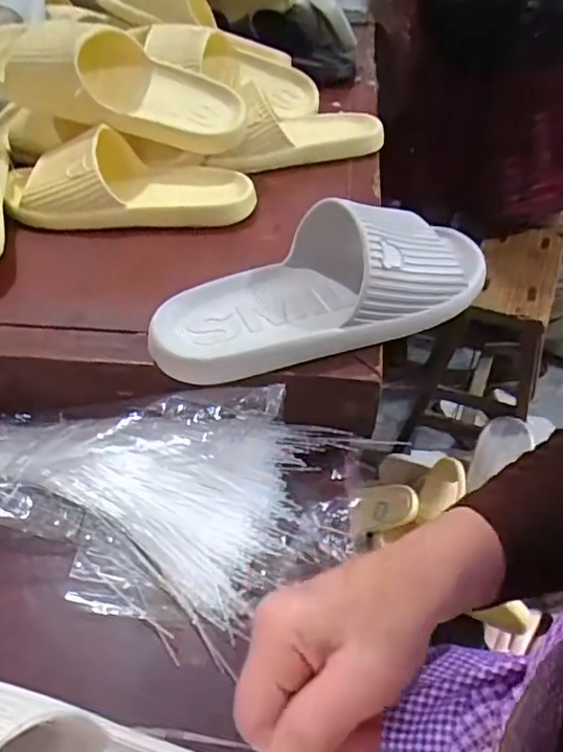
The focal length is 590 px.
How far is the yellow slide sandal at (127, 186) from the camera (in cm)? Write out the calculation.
Edge pixels: (6, 186), (254, 186)
Physical span: about 23.7 cm
Span in the image = 254 - 6 = 248 px
Depth = focal length * physical span / span in the image = 590 * 23.7 / 248 = 56.4 cm
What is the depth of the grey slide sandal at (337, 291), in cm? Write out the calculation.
Edge pixels: (148, 338), (482, 250)
Physical span: about 25.4 cm
Span in the image = sqrt((482 - 148)^2 + (338 - 250)^2) = 345 px
Depth = focal length * physical span / span in the image = 590 * 25.4 / 345 = 43.4 cm
